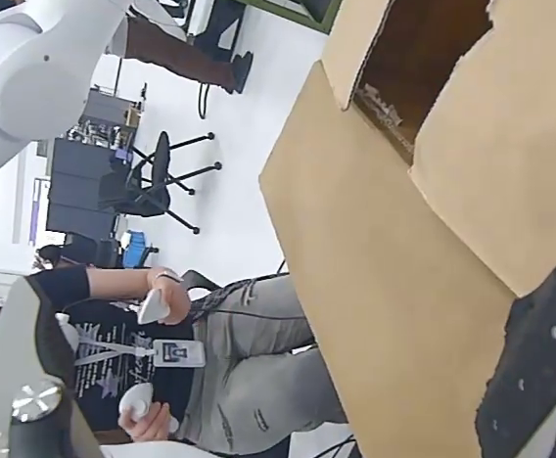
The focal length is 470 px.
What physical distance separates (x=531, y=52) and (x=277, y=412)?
0.871 metres

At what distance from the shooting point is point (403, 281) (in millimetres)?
238

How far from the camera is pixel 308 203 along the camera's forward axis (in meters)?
0.343

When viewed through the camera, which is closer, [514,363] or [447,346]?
[514,363]

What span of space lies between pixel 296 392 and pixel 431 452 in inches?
29.29

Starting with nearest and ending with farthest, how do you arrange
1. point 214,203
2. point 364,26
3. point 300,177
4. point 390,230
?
point 390,230 → point 364,26 → point 300,177 → point 214,203

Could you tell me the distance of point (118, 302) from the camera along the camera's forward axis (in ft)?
3.450

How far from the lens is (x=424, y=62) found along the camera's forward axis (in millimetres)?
346

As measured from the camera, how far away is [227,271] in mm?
2815

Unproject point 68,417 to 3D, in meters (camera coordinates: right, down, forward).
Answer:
(-0.038, 0.034, 0.081)

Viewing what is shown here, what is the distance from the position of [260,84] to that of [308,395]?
231.7 centimetres

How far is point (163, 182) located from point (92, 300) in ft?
9.468

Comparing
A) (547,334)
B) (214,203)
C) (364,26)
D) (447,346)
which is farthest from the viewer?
(214,203)

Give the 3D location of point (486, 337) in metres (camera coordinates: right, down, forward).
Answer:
(0.085, 0.046, 0.189)

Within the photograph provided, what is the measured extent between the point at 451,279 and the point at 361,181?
0.097 meters

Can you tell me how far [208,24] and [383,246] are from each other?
347.3 centimetres

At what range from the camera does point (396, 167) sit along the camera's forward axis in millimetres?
259

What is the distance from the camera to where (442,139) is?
219mm

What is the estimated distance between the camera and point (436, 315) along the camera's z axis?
216 mm

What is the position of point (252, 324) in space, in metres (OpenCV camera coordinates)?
(-0.065, 0.213, 1.016)

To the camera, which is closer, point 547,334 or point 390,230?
point 547,334

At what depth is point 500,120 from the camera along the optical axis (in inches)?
7.45

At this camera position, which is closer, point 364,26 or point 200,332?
point 364,26
